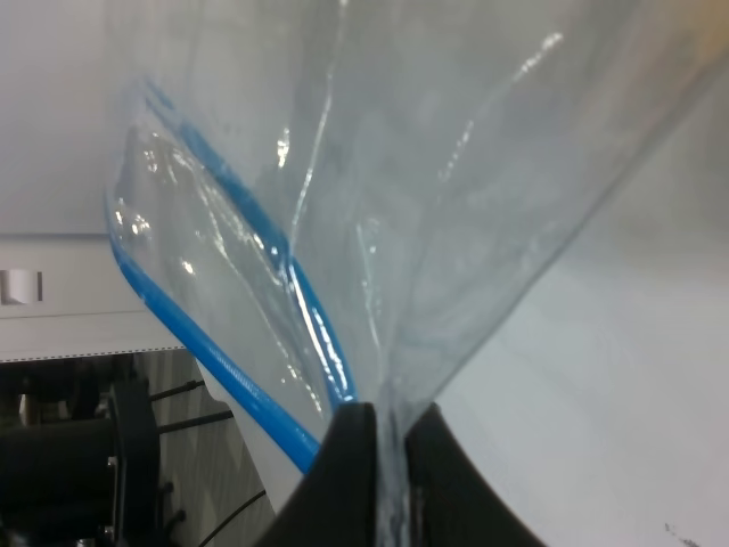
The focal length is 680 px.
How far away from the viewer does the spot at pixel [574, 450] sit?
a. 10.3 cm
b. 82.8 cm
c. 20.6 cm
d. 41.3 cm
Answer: c
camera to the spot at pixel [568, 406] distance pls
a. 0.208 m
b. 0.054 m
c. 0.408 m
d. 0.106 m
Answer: a
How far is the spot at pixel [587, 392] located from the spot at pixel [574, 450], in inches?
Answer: 0.7 in
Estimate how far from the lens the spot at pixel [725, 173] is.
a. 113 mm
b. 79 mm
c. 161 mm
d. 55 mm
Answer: c
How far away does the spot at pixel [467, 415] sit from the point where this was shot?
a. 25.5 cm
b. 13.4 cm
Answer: a
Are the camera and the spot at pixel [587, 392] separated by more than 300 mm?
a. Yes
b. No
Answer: b
